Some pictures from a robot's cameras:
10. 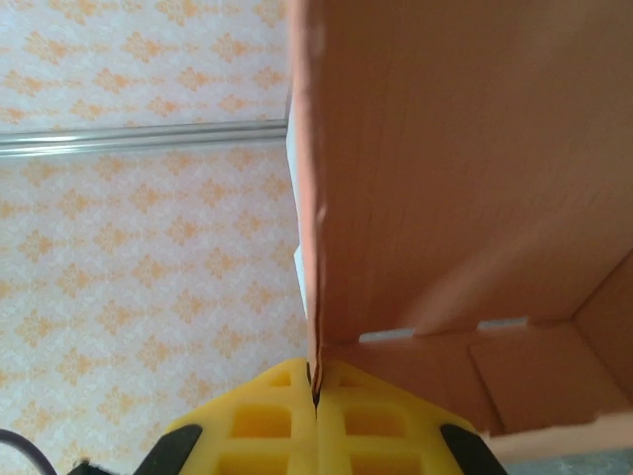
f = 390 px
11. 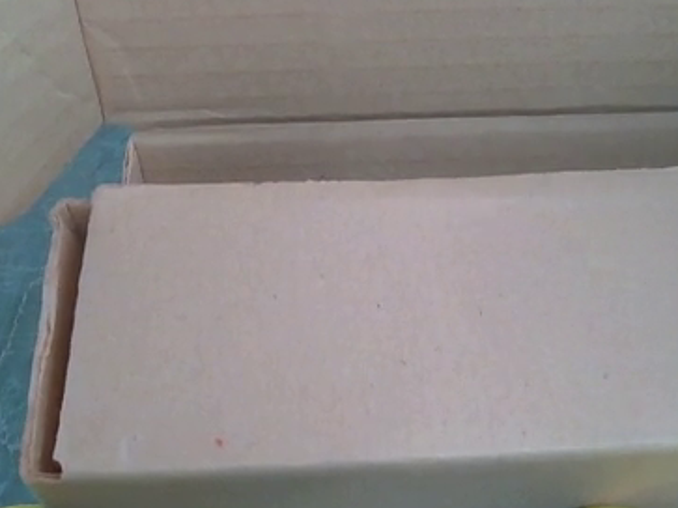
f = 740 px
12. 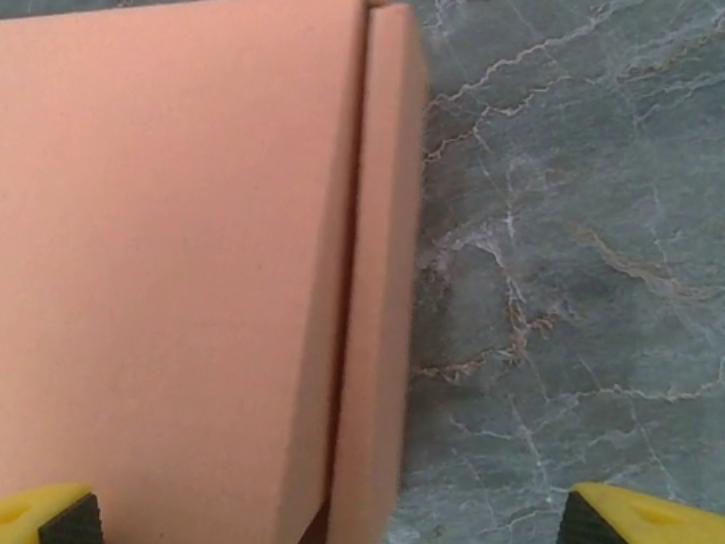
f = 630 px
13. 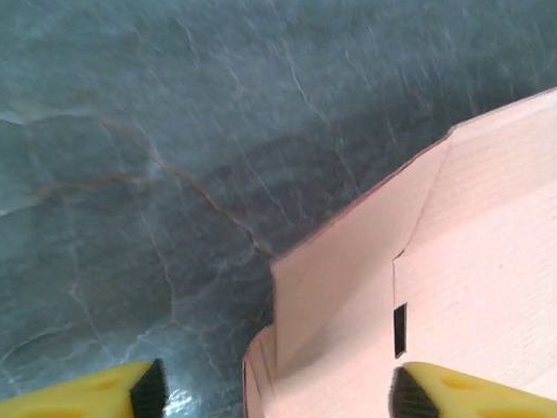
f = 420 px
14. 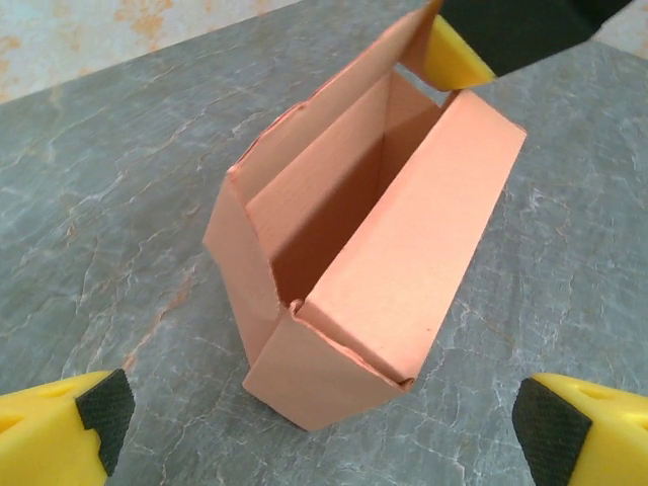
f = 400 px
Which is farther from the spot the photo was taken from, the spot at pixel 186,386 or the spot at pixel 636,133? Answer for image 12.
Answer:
I think the spot at pixel 636,133.
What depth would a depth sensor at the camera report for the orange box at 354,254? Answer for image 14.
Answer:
I'd say 126 millimeters.
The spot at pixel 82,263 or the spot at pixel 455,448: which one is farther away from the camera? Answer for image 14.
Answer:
The spot at pixel 82,263, by depth.
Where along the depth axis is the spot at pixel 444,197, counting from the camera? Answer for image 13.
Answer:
About 147 millimeters from the camera.
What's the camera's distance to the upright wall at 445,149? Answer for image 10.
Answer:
It's roughly 78 millimeters from the lens.
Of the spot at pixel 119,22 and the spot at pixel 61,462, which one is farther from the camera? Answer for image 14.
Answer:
I'd go with the spot at pixel 119,22.
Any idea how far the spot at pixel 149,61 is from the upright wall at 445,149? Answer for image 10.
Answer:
631 millimeters or so.
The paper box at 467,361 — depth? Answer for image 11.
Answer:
Its depth is about 84 millimeters.
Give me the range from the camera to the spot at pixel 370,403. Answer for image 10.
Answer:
About 71 millimeters from the camera.
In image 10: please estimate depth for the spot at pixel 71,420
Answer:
Somewhere near 613 millimeters.
